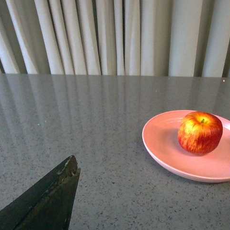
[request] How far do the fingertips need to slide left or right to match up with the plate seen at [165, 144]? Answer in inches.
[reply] right by 1.8 inches
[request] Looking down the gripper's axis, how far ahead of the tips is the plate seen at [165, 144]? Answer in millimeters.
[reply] 207 millimeters
